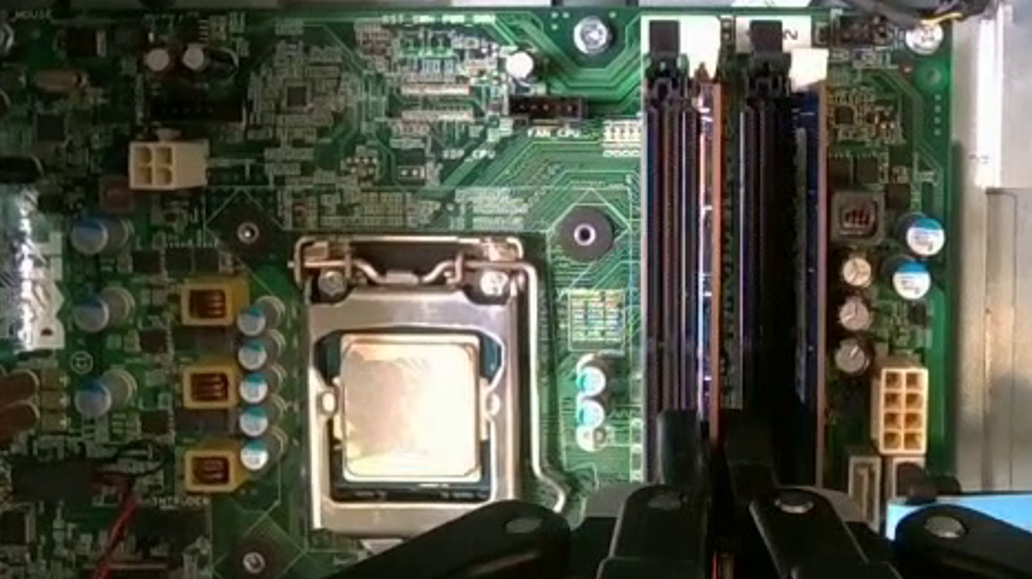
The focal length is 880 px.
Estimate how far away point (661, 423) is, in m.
0.159
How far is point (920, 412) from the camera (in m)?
0.183
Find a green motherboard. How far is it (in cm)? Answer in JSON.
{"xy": [299, 286], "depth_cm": 19.2}
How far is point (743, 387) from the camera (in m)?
0.170
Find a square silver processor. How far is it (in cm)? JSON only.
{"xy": [412, 387], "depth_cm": 19.0}
